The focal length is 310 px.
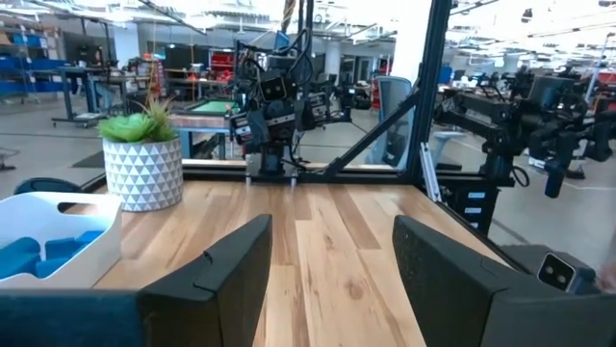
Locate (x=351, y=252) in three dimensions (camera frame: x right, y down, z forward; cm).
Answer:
(6.4, 11.6, 48.1)

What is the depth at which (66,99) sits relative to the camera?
195.28 inches

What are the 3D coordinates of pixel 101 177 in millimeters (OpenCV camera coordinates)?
(-451, 3, 668)

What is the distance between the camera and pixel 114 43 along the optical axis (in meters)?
4.44

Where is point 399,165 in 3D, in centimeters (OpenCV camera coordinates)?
(24.7, -3.0, 85.8)

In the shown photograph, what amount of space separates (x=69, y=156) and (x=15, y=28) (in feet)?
7.03

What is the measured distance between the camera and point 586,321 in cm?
4.3

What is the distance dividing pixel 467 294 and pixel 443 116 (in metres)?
0.93

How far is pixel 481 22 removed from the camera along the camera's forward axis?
4.32 metres

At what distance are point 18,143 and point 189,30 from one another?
2.89 metres

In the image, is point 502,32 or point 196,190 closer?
point 196,190

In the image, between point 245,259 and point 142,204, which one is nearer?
point 245,259

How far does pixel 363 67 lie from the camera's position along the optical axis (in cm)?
427.0

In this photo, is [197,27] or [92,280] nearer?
[92,280]

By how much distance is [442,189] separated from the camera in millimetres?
806

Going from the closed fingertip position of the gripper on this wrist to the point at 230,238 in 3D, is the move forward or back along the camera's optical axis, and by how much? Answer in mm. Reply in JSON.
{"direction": "back", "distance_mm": 26}

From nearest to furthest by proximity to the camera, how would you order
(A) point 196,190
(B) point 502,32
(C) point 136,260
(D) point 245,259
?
(D) point 245,259 → (C) point 136,260 → (A) point 196,190 → (B) point 502,32

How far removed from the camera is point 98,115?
519.6 centimetres

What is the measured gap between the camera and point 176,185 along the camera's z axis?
1.986 feet

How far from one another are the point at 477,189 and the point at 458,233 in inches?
12.64

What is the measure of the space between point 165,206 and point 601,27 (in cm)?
547.9

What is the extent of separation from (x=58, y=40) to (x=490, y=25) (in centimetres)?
611.7

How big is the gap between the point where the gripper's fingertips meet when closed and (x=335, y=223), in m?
0.47

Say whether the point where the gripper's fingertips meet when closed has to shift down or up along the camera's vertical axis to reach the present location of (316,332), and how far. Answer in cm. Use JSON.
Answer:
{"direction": "down", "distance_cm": 14.4}

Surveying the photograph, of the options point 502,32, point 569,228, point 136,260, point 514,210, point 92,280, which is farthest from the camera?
point 502,32

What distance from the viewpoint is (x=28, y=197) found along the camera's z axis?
1.363 ft

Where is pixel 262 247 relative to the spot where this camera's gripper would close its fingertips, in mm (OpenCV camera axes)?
(-24, 1, -22)
